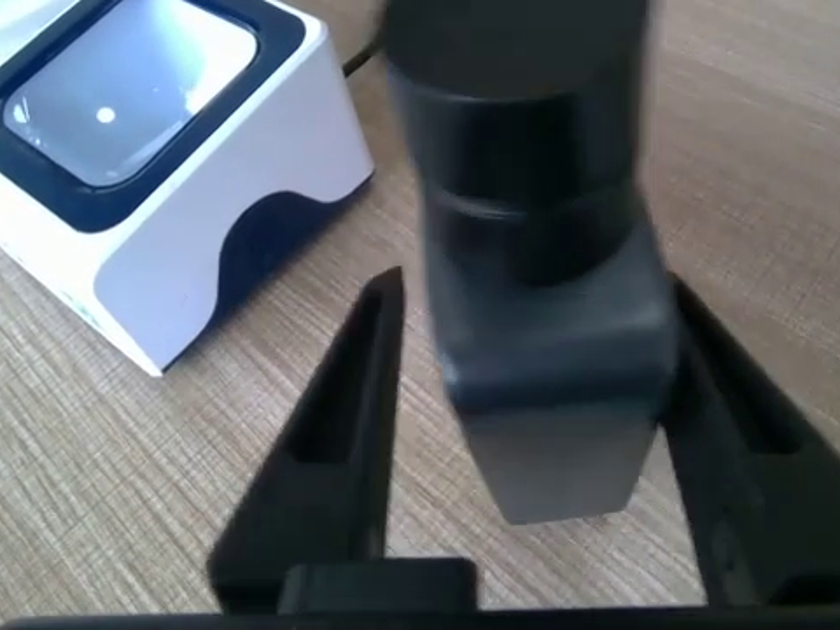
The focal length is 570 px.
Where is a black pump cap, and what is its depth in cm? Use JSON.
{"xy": [515, 70], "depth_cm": 5.6}
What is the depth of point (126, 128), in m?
0.173
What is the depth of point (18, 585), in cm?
16.6
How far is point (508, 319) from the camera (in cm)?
7.9
